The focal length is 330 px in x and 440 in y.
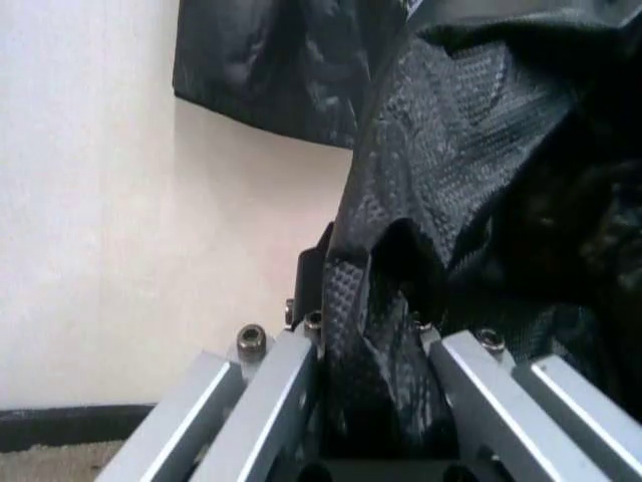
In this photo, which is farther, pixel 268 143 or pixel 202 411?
pixel 268 143

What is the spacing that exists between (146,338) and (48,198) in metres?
0.171

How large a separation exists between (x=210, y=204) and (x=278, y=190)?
0.271 ft

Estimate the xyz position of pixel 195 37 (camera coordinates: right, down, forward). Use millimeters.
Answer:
(-109, -136, 281)

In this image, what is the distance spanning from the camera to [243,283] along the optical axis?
0.443 metres

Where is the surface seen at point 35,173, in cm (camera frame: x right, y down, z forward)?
(-27.8, -5.3, 31.4)

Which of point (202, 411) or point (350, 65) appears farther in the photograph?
point (350, 65)

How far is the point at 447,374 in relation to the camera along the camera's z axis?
8.3 cm

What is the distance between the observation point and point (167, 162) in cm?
35.1

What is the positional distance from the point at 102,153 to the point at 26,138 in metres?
0.060

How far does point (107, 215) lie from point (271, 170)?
0.182m

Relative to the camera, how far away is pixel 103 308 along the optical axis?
389 millimetres

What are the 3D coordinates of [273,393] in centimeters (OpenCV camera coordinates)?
(-1.0, 2.4, 7.1)

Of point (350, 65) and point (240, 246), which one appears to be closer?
point (350, 65)

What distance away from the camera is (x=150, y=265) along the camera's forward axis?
39.1cm

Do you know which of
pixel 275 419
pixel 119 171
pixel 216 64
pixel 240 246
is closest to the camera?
pixel 275 419

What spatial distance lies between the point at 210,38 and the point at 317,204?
0.659ft

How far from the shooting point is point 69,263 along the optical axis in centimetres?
35.8

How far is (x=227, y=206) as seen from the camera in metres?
0.394

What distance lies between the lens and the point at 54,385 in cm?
41.4

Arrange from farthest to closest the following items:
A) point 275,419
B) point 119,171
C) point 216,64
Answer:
1. point 119,171
2. point 216,64
3. point 275,419

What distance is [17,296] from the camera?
35.5 centimetres

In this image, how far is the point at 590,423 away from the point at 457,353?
26mm
